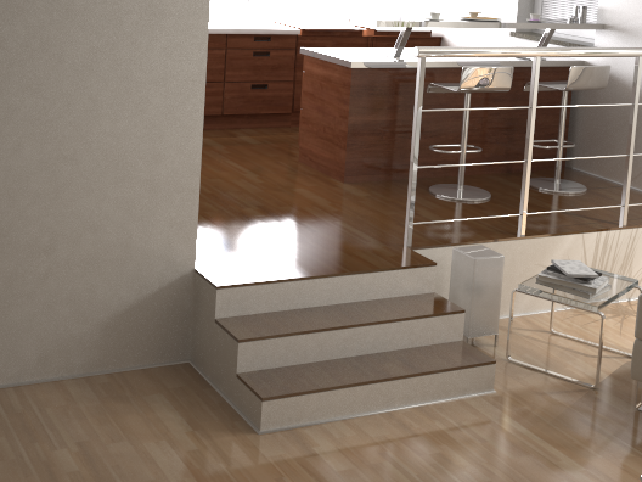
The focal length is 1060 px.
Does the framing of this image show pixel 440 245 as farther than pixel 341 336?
Yes

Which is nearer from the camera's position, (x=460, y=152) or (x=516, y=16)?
(x=460, y=152)

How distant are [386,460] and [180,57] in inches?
74.8

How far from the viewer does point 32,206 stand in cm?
461

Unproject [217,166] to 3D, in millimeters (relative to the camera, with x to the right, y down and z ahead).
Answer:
(-691, -491, 7110)

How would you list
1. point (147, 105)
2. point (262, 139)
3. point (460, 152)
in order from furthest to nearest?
point (262, 139) > point (460, 152) > point (147, 105)

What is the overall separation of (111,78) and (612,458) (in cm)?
262

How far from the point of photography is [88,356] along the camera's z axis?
4.96 metres

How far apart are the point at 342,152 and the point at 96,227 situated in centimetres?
246

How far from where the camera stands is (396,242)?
5.76m

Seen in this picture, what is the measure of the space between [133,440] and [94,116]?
135 centimetres

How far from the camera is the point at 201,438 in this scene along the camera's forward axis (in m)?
4.52

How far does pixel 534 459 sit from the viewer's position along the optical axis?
4.62 metres

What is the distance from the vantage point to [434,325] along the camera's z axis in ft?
17.2

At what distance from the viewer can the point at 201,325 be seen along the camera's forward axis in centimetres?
508

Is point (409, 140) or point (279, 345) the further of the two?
point (409, 140)

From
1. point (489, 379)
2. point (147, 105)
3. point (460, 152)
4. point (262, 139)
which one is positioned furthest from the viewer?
point (262, 139)

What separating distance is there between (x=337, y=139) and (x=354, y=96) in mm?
323

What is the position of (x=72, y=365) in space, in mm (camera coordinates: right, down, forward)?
(-1121, 552, 4930)

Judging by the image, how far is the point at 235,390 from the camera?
15.7 ft

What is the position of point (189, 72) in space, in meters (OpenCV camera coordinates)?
(-0.60, -0.76, 4.79)

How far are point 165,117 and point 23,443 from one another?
1.48 metres

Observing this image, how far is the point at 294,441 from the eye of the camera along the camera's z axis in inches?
180
